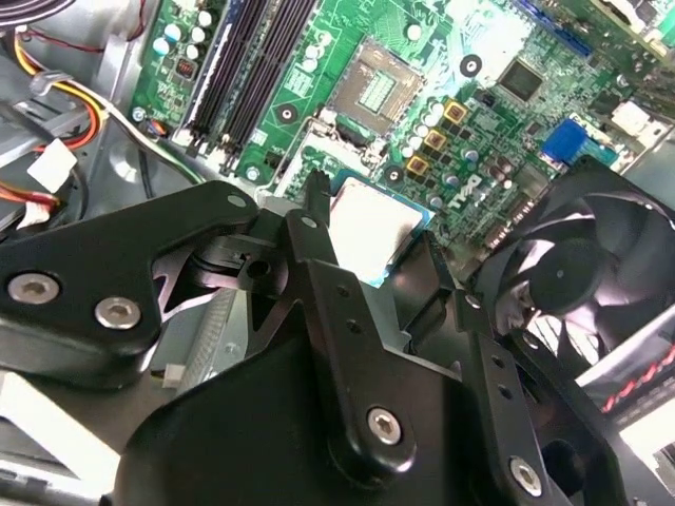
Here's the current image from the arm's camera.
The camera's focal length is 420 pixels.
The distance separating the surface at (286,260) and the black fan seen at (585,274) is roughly 0.136 meters.
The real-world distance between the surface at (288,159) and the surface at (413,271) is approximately 0.142 meters.
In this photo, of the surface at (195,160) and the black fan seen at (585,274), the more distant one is the surface at (195,160).
